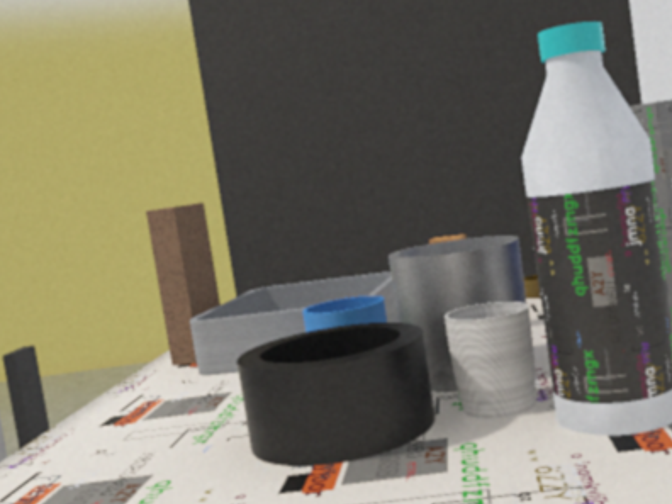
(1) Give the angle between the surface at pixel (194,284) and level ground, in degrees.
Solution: 89
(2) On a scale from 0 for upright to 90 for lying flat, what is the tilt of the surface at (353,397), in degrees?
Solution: 0
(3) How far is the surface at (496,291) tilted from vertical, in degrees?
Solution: 1
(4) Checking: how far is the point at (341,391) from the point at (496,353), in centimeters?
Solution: 8.3
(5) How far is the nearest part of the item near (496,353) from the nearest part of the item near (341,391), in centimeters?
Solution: 1.3
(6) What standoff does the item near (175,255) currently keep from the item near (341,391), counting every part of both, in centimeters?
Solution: 22.5
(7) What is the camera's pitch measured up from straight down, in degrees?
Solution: 85
